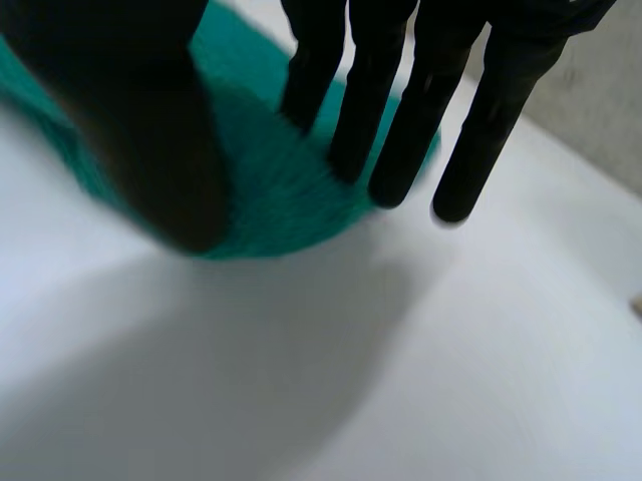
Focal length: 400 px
Who is nearer to the camera, point x=602, y=204 or point x=553, y=277? Reply in plain English.
In the comparison between point x=602, y=204 and point x=553, y=277, the closer to the camera is point x=553, y=277.
what depth is point x=572, y=421 at
Reply in plain English.
Judging by eye, point x=572, y=421 is 6.7in from the camera.
Can you tell me which is farther away, point x=629, y=244 or point x=599, y=83? Reply in plain English.
Depth comparison of point x=629, y=244 and point x=599, y=83: the farther is point x=599, y=83.
Which is further into the scene, point x=626, y=27 or point x=516, y=296? Reply in plain English.
Between point x=626, y=27 and point x=516, y=296, the more distant from the lens is point x=626, y=27.
What is the distance between point x=626, y=27 and point x=553, y=277, measured point to point? Reply in plain English.
distance from point x=626, y=27 to point x=553, y=277 is roughly 17.6in
Straight-line distance, point x=602, y=204 to point x=516, y=296? Reply in plain English.
Going straight from point x=602, y=204 to point x=516, y=296 covers 12.9in.
